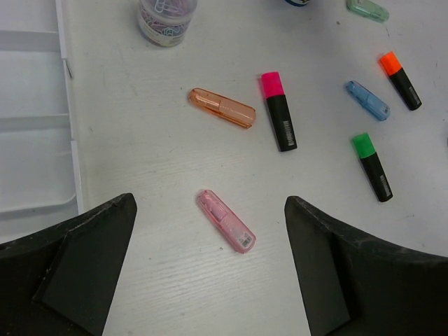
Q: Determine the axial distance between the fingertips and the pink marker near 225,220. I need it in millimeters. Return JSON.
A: {"result_mm": 71}
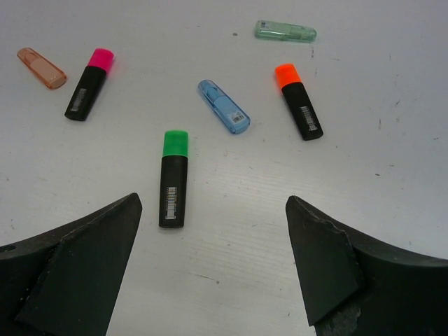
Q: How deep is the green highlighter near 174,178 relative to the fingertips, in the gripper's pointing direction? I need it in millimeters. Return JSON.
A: {"result_mm": 86}
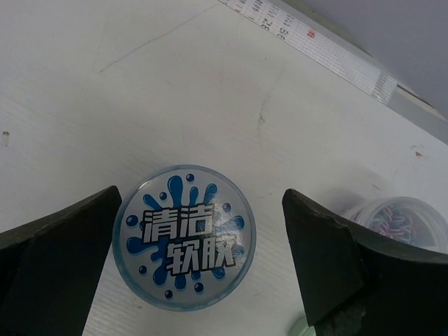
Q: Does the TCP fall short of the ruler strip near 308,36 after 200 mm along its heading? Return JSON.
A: {"result": false}
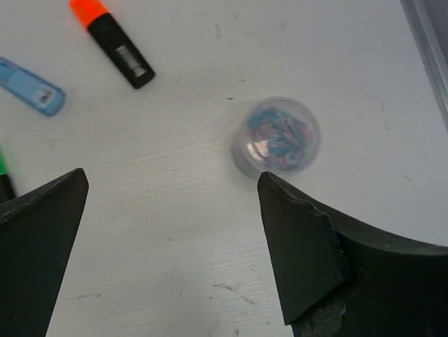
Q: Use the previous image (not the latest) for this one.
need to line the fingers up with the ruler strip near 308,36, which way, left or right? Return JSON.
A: {"result": "right"}
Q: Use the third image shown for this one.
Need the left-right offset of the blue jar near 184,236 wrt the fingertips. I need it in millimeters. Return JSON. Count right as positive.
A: {"right_mm": -6}
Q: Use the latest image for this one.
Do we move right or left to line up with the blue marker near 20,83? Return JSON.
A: {"result": "left"}
